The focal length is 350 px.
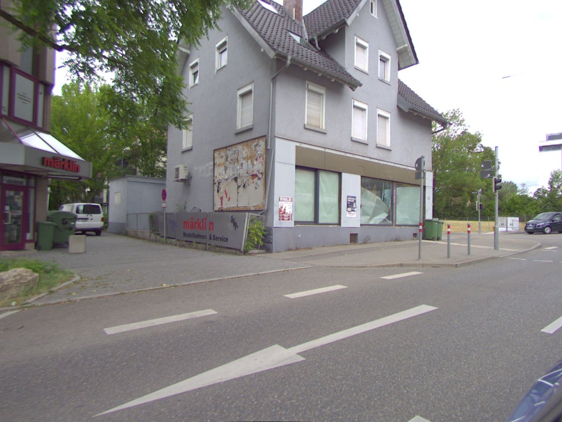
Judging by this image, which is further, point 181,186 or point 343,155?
point 181,186

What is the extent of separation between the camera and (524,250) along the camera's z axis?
14274mm

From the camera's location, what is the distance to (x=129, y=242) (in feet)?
56.3

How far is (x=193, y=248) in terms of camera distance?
550 inches

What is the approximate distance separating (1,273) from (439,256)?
11213mm

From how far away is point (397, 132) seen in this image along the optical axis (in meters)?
17.0

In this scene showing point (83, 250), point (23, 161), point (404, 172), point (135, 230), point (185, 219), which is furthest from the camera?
point (135, 230)

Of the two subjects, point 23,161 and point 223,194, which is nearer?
point 23,161

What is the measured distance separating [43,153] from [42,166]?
15.6 inches

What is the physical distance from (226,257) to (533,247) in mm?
13533

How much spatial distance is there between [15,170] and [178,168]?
6.66 m

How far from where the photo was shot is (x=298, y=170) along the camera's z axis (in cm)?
1305

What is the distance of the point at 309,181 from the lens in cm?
1339

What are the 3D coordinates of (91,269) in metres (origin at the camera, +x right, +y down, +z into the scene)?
(-4.52, 1.33, 8.19)

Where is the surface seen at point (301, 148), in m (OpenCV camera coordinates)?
(0.73, -2.19, 12.72)

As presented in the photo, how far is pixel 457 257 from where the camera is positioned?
11.3 metres

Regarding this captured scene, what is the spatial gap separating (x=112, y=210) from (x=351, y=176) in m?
17.9

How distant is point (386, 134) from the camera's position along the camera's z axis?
16.5m

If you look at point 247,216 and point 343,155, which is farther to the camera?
point 343,155

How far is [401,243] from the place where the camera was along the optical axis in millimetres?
14892

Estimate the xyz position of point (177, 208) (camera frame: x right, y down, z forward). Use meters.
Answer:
(-5.08, -0.15, 16.99)

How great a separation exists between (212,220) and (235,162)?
238 centimetres

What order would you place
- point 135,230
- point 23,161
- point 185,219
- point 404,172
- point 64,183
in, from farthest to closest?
point 64,183 → point 135,230 → point 404,172 → point 185,219 → point 23,161
